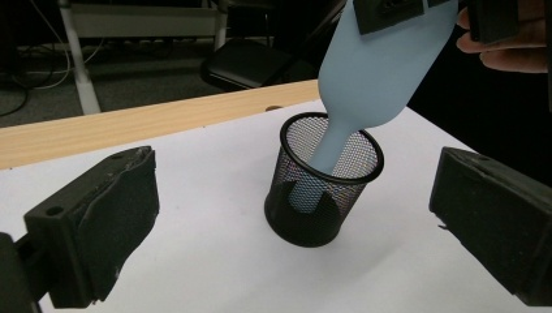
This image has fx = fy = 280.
In three-dimensional space, how far apart are the spot at column 99, row 116 and the spot at column 103, row 144?
[A] 6.0cm
[B] 3.4cm
[C] 2.0cm
[A] 6.0cm
what's the gap in depth from the cup seen at column 323, row 189 to the spot at column 87, row 76
[A] 56.9cm
[B] 266.0cm
[C] 123.0cm
[D] 26.3cm
[C] 123.0cm
How much distance separates the camera from the spot at column 317, row 241?
[A] 51.5cm
[B] 26.9cm
[C] 98.4cm
[B] 26.9cm
What distance separates the spot at column 126, row 178 from the camera?
[A] 12.8cm
[B] 7.6cm
[C] 36.4cm
[D] 21.6cm
[B] 7.6cm
Which object lies further away from the lens, the spot at column 245, row 201 or the spot at column 103, row 144?
[A] the spot at column 245, row 201
[B] the spot at column 103, row 144
[B] the spot at column 103, row 144
The spot at column 99, row 116 or the spot at column 399, row 97, which one's closer?
[A] the spot at column 399, row 97
[B] the spot at column 99, row 116
[A] the spot at column 399, row 97
Judging from the image, how far is the spot at column 317, row 241 from the cup seen at column 323, row 189?
[A] 14.5cm
[B] 7.4cm
[B] 7.4cm
